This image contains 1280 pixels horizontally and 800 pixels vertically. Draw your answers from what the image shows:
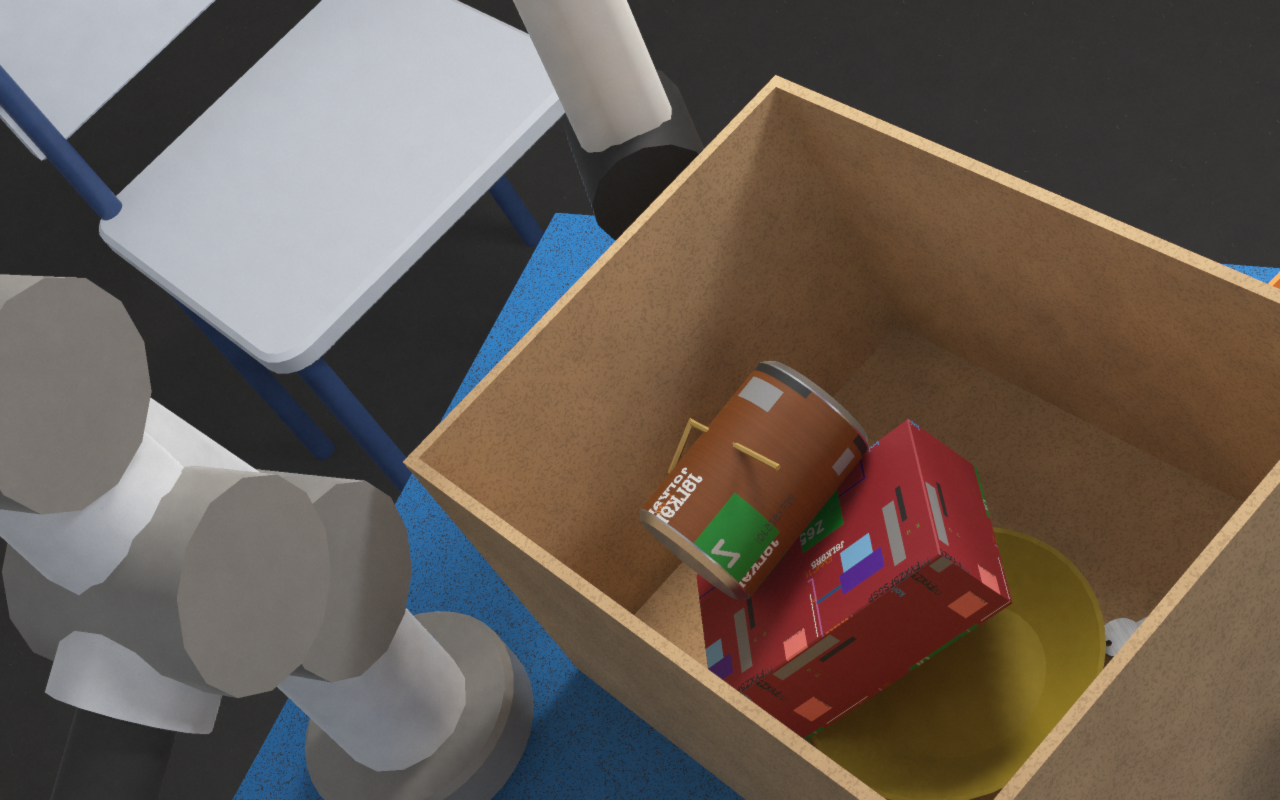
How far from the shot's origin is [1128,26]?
2503 mm

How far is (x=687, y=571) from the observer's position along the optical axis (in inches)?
50.45

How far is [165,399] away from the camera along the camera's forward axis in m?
2.82

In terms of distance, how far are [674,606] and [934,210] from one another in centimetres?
29.1

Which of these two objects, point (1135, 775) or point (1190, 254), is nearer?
point (1135, 775)

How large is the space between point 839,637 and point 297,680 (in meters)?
0.30

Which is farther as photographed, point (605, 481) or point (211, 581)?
point (605, 481)

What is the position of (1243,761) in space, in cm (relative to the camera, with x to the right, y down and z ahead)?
(27.8, 16.7, 97.9)

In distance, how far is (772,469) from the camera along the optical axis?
1091mm

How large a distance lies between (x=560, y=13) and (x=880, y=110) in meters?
1.49

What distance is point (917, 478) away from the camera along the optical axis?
108.8 cm

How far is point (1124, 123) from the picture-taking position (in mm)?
2413

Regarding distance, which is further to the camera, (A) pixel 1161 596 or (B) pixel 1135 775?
(A) pixel 1161 596

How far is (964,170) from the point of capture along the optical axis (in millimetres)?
1083

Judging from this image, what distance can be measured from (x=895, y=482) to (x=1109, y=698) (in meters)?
0.25

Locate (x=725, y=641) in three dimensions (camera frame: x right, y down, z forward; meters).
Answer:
(0.046, 0.130, 1.140)

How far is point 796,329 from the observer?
1.27 m
